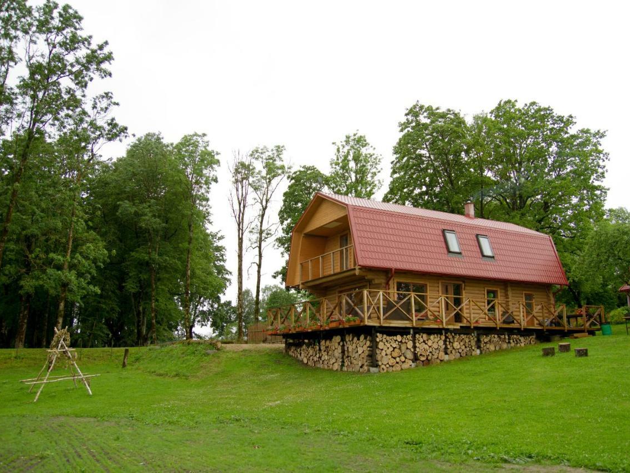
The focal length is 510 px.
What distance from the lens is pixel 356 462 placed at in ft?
26.6

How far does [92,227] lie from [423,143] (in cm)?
2434

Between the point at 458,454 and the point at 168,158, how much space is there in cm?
3218

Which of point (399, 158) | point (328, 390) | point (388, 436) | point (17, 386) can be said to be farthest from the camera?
point (399, 158)

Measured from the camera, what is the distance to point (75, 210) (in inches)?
1135

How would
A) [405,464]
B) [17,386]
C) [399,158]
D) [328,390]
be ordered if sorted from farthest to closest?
1. [399,158]
2. [17,386]
3. [328,390]
4. [405,464]

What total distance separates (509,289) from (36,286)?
92.6 ft

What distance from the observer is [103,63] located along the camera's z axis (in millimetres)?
27029

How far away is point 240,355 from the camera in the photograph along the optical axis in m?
24.7

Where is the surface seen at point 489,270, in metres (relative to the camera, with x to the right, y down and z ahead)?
(7.79, 1.53, 22.82)

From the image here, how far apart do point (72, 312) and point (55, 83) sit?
19158mm

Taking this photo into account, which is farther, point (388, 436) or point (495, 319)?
point (495, 319)

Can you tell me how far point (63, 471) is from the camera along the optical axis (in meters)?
7.79

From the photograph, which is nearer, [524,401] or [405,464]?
[405,464]

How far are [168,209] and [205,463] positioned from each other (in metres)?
31.9

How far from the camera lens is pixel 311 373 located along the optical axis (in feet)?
67.5

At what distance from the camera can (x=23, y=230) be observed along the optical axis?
29.3m

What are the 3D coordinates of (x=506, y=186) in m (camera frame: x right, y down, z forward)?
(12.87, -3.39, 34.40)

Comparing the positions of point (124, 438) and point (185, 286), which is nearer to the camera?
point (124, 438)

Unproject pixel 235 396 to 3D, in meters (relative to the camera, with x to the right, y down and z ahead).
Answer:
(-2.56, 5.15, 16.66)

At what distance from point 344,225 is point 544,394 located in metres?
13.6

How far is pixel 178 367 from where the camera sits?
2377 centimetres

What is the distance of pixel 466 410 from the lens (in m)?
11.3
